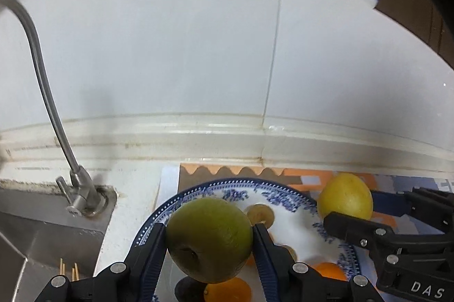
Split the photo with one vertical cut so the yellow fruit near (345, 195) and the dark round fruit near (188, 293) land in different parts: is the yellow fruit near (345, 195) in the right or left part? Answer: right
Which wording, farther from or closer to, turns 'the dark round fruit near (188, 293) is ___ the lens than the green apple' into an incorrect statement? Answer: closer to
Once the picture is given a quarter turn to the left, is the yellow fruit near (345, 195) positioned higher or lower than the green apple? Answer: higher
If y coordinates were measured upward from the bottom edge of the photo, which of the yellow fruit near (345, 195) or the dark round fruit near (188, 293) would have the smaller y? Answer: the dark round fruit
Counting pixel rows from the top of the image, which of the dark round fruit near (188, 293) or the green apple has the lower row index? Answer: the green apple
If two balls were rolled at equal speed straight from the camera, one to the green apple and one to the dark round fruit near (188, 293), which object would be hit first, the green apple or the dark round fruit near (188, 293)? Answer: the green apple
